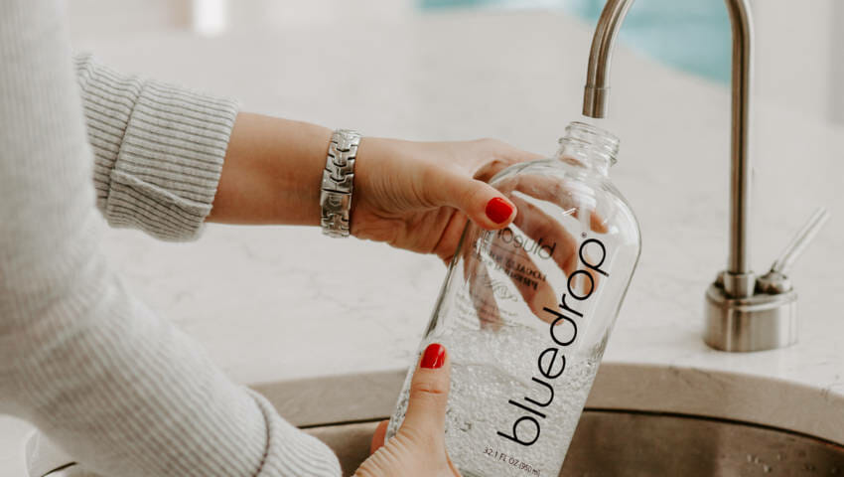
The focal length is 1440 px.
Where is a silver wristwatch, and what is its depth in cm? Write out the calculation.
Pixel: (339, 183)
Opposite edges: (333, 236), (345, 129)
Apparent size = sqrt((345 - 333)^2 + (236 - 129)^2) = 108 px
Actual size ≈ 5.8 cm
Distance = focal length * actual size / apparent size = 1440 * 5.8 / 108 = 77.3 cm
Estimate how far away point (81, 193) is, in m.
0.557
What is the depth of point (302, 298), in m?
0.860
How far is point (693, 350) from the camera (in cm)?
78.3
